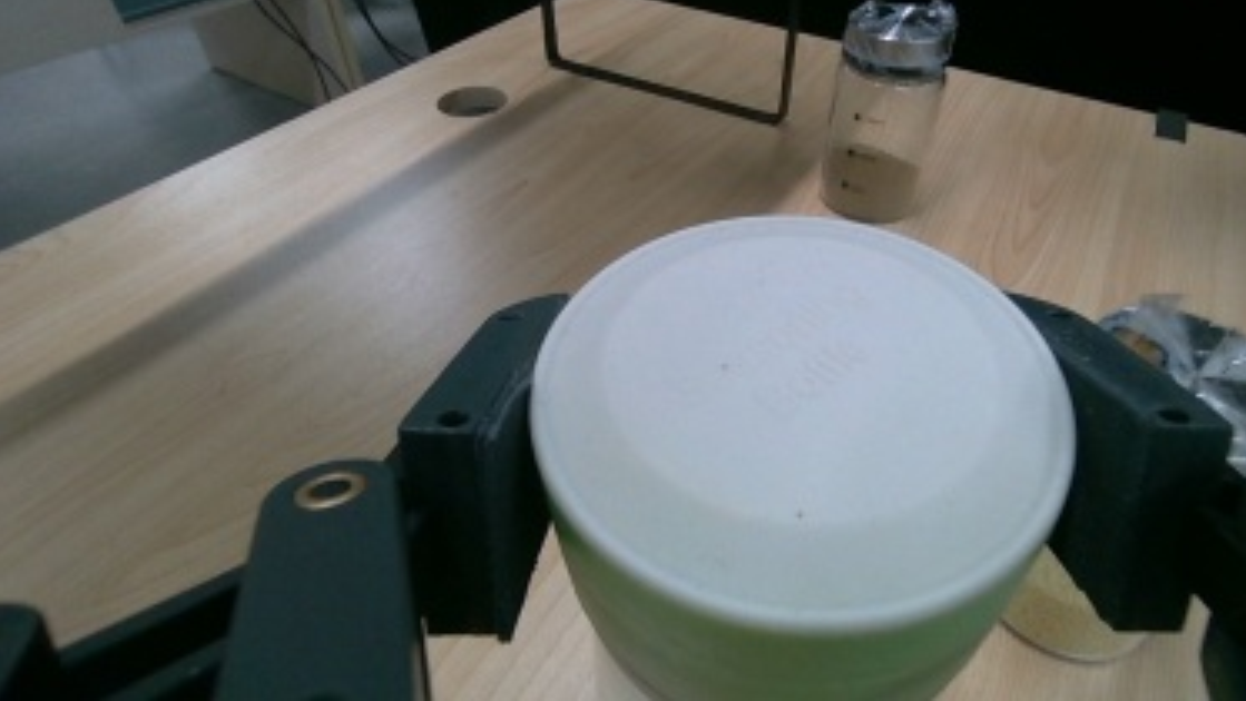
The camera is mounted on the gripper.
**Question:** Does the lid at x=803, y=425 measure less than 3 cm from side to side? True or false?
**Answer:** false

